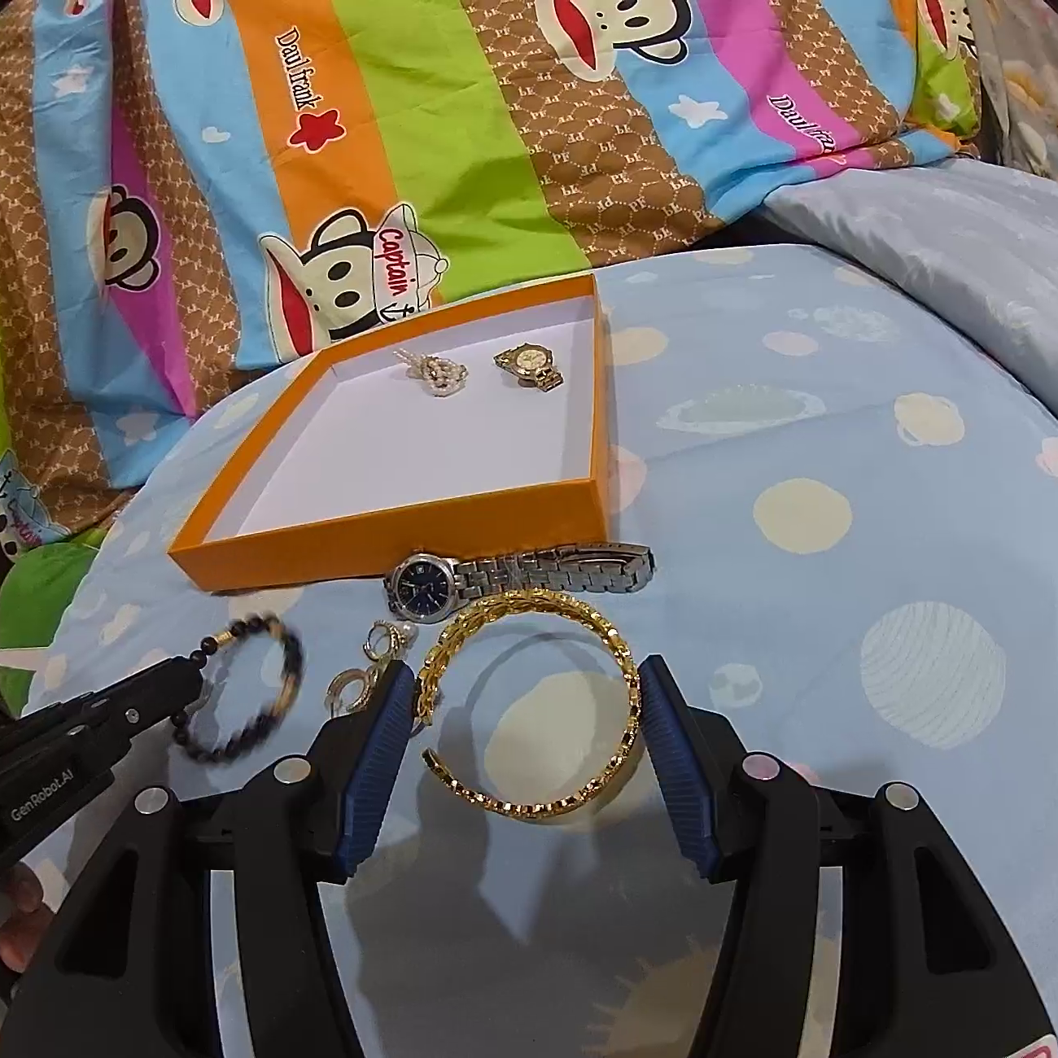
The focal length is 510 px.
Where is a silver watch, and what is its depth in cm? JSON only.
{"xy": [508, 574], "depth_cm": 16.7}
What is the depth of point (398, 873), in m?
0.113
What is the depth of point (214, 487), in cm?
23.6
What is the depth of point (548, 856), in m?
0.108
